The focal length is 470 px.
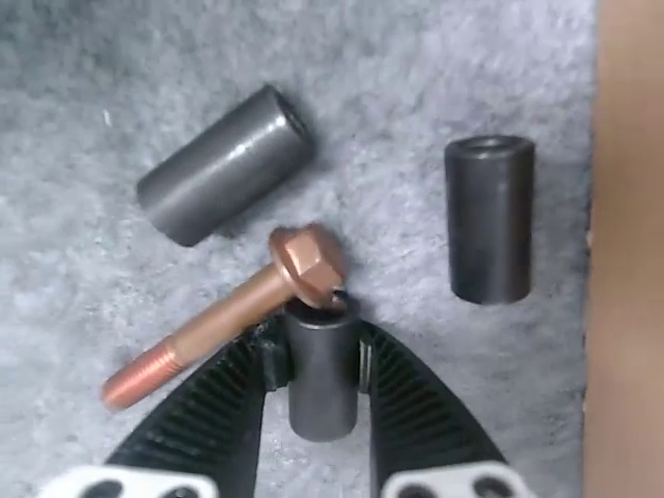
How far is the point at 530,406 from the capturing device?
136mm

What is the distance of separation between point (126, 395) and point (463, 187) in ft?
0.32

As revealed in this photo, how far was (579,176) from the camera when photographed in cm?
10.9

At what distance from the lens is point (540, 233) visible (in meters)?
0.11

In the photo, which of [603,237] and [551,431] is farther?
[551,431]

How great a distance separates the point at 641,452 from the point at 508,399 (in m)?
0.04

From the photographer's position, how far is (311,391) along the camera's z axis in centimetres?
10.7

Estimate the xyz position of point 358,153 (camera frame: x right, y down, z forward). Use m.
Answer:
(0.004, -0.021, 0.104)

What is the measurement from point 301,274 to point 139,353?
0.06 metres

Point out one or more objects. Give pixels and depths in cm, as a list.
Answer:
- straight sleeve (490, 220): 9.5 cm
- tilted sleeve (223, 167): 8.9 cm
- copper bolt (223, 316): 10.9 cm
- cardboard box (628, 250): 9.7 cm
- dark sleeve (323, 387): 10.6 cm

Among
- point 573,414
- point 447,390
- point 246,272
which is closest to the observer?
point 447,390

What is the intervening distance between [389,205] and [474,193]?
22mm

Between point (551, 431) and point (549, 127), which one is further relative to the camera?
point (551, 431)

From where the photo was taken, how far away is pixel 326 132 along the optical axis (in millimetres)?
102

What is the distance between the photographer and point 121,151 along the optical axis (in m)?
0.10

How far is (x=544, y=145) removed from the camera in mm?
105

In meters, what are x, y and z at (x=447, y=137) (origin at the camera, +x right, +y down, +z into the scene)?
(0.023, -0.025, 0.103)

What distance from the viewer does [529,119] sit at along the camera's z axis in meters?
0.10
